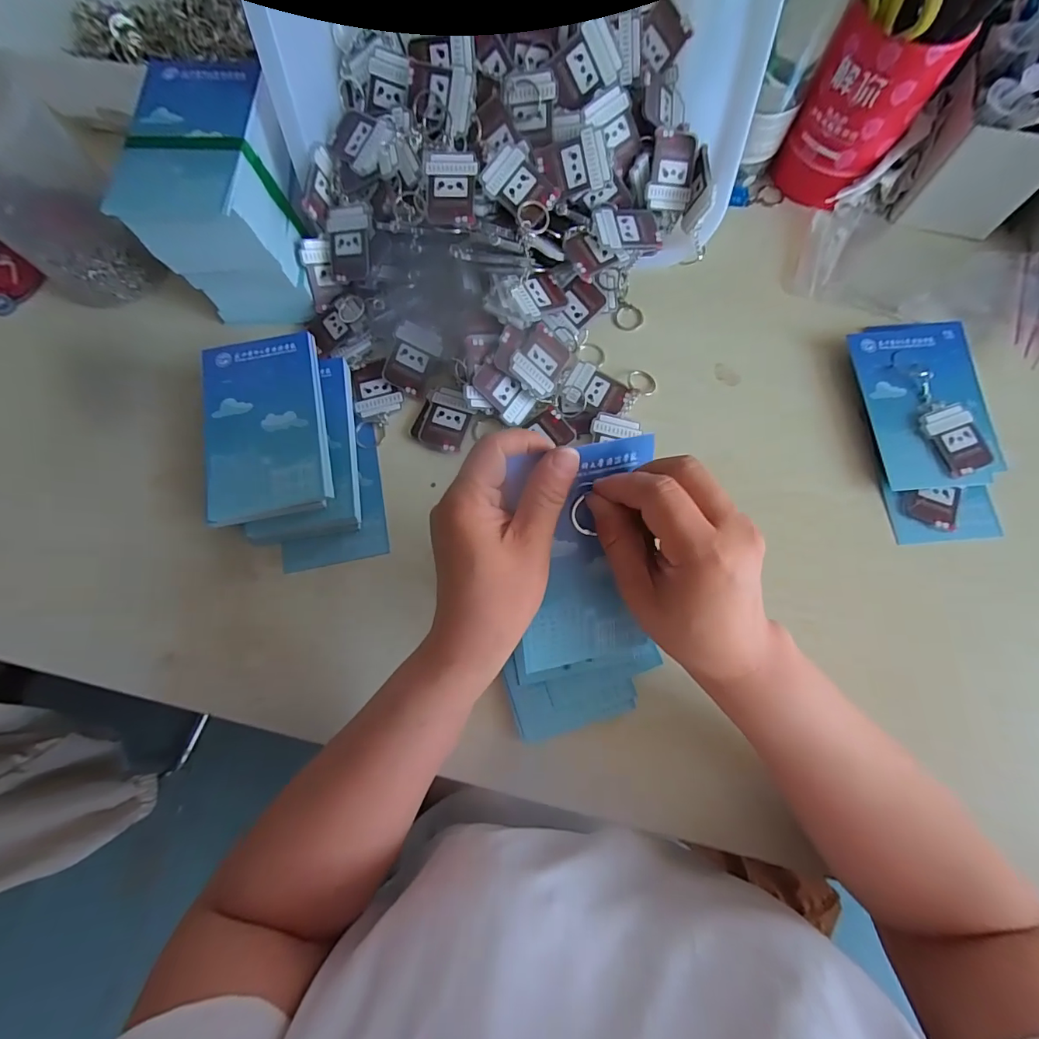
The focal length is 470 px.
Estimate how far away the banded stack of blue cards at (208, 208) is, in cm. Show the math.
Opposite edges: (230, 62), (230, 324)
Physical size ≈ 20.4 cm
Size in pixels = 324 - 62 = 262 px
Distance = focal length × physical size / size in pixels = 470 × 20.4 / 262 = 36.6 cm
